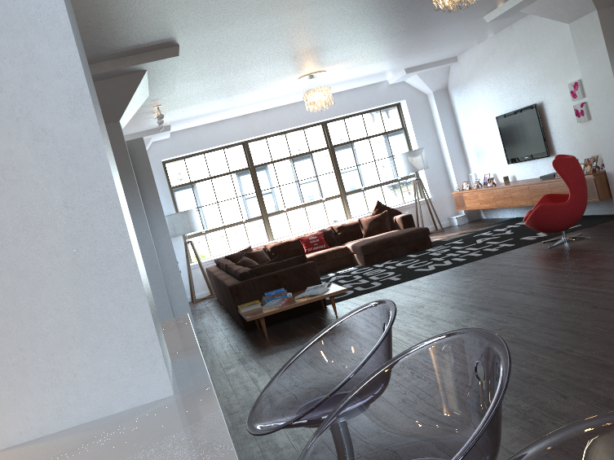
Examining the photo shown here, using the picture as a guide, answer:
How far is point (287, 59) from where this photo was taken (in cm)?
886

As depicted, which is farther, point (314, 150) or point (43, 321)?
point (314, 150)

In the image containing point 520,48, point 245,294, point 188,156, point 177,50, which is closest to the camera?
point 177,50

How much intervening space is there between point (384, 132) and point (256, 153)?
2.54 meters

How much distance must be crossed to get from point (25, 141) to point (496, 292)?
5.27m

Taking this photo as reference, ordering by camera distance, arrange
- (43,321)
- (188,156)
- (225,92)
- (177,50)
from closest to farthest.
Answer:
(43,321) → (177,50) → (225,92) → (188,156)

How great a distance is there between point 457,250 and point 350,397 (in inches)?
346

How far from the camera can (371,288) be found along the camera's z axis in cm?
887

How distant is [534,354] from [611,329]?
0.56m

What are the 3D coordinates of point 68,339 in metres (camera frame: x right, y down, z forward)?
(-0.73, 0.34, 2.24)

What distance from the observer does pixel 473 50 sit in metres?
12.2

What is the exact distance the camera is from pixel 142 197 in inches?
314

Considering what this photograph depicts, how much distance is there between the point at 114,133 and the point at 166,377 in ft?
17.8

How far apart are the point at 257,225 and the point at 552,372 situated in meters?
9.68

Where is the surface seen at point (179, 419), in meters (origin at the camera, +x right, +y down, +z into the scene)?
(-0.35, 0.52, 1.99)

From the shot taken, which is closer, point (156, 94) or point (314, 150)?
point (156, 94)

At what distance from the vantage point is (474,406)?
146cm

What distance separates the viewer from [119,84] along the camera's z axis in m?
7.00

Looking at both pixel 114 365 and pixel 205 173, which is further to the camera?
pixel 205 173

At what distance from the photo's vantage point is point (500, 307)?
6092mm

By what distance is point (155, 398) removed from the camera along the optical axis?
2290mm

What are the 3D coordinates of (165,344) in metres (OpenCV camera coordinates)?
(-0.54, 0.44, 2.76)

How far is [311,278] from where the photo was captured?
27.6ft
